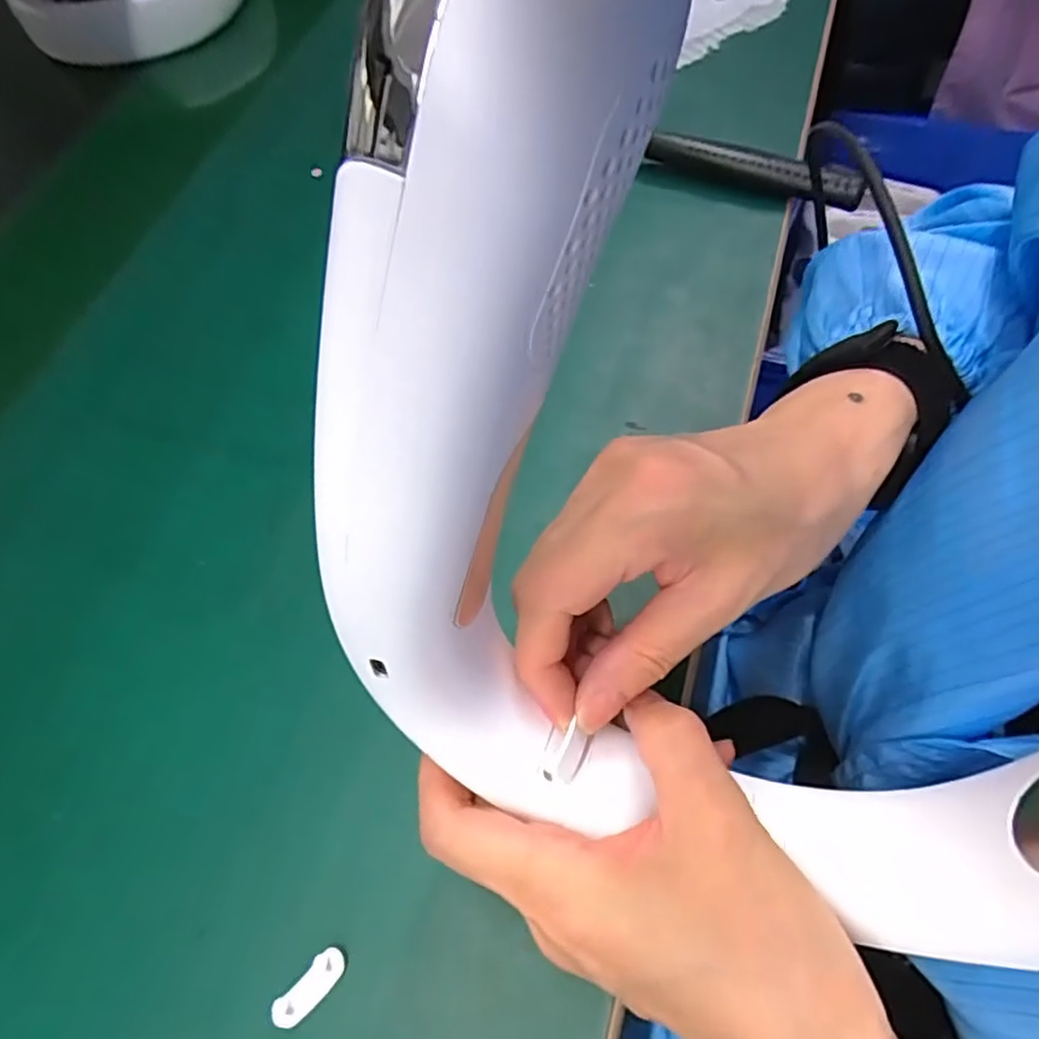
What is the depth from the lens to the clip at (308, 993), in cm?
23.0
